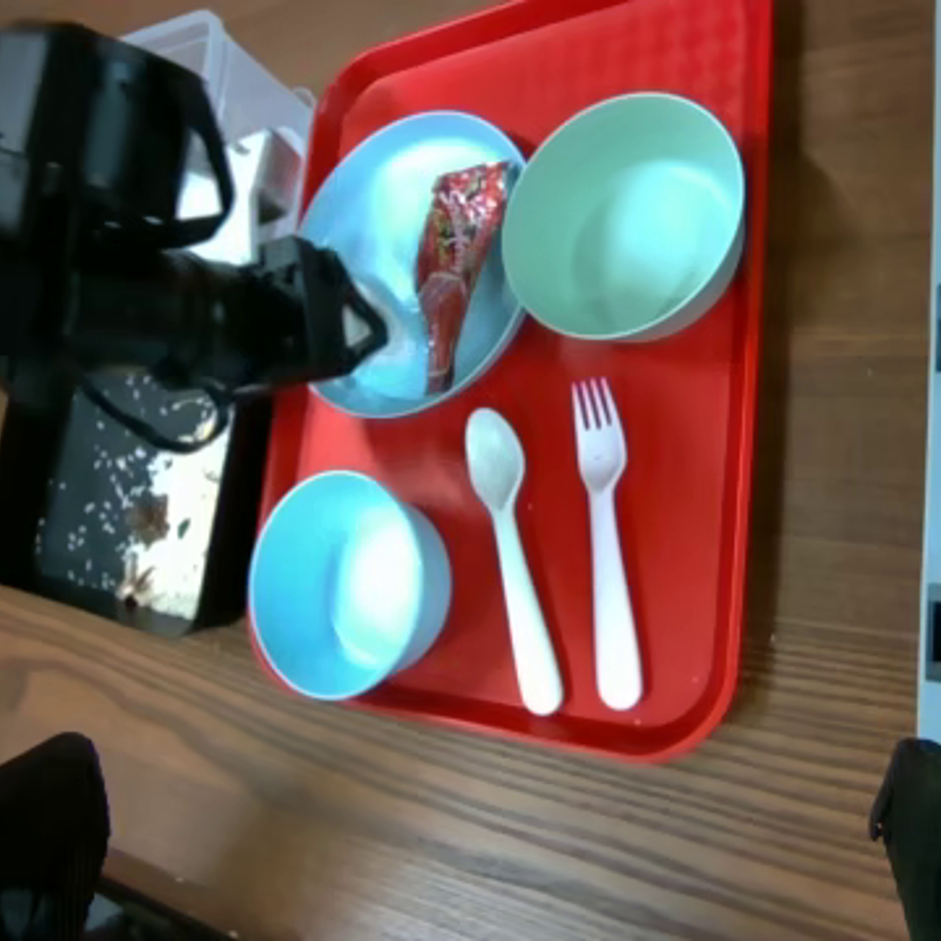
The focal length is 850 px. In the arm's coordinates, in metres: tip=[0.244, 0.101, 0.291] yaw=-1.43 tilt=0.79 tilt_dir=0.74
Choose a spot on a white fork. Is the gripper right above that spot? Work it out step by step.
White fork: pixel (602, 456)
Where the gripper would land: (855, 680)
Gap right in the image ~ -0.108 m
Gap up in the image ~ 0.105 m
Image right, in the arm's axes = (cos(yaw), sin(yaw)) = (cos(-1.43), sin(-1.43)) = (0.140, -0.990)
Image up, in the arm's axes = (-sin(yaw), cos(yaw)) = (0.990, 0.140)
Move = gap right * image right + gap up * image up = -0.108 * (0.140, -0.990) + 0.105 * (0.990, 0.140) = (0.089, 0.122) m
New position = tip + move = (0.244, 0.101) + (0.089, 0.122) = (0.333, 0.223) m
Distance to move = sqrt(0.089**2 + 0.122**2) = 0.151 m
Lined up (within 0.02 m)? 0.151 >= 0.02, so no
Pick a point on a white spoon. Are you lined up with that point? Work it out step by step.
White spoon: pixel (492, 443)
Where the gripper would land: (855, 680)
Gap right in the image ~ -0.169 m
Gap up in the image ~ 0.118 m
Image right, in the arm's axes = (cos(yaw), sin(yaw)) = (cos(-1.43), sin(-1.43)) = (0.140, -0.990)
Image up, in the arm's axes = (-sin(yaw), cos(yaw)) = (0.990, 0.140)
Move = gap right * image right + gap up * image up = -0.169 * (0.140, -0.990) + 0.118 * (0.990, 0.140) = (0.093, 0.184) m
New position = tip + move = (0.244, 0.101) + (0.093, 0.184) = (0.337, 0.285) m
Distance to move = sqrt(0.093**2 + 0.184**2) = 0.206 m
Lined up (within 0.02 m)? 0.206 >= 0.02, so no
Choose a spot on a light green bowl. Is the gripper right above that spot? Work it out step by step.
Light green bowl: pixel (626, 205)
Where the gripper would land: (855, 680)
Gap right in the image ~ -0.092 m
Gap up in the image ~ 0.235 m
Image right, in the arm's axes = (cos(yaw), sin(yaw)) = (cos(-1.43), sin(-1.43)) = (0.140, -0.990)
Image up, in the arm's axes = (-sin(yaw), cos(yaw)) = (0.990, 0.140)
Move = gap right * image right + gap up * image up = -0.092 * (0.140, -0.990) + 0.235 * (0.990, 0.140) = (0.220, 0.124) m
New position = tip + move = (0.244, 0.101) + (0.220, 0.124) = (0.464, 0.225) m
Distance to move = sqrt(0.220**2 + 0.124**2) = 0.253 m
Lined up (within 0.02 m)? 0.253 >= 0.02, so no
